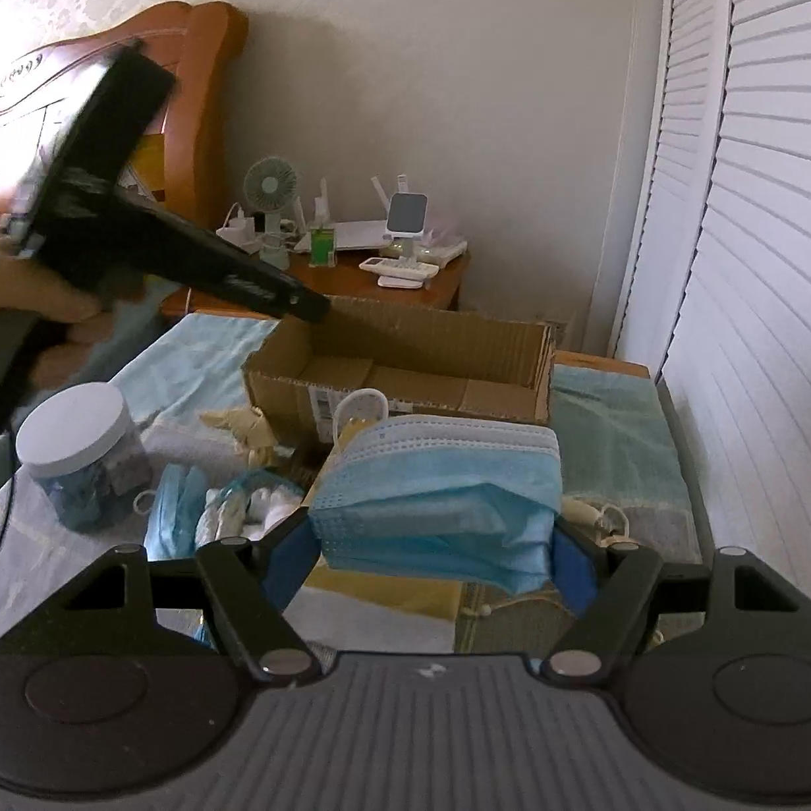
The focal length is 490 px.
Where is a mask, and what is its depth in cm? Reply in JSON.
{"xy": [435, 497], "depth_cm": 12.9}
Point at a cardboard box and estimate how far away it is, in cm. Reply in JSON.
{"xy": [435, 363], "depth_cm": 46.2}
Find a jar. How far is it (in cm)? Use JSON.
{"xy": [80, 449], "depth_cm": 26.8}
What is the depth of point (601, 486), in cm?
35.4
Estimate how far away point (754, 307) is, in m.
0.312
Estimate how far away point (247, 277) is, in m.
0.197
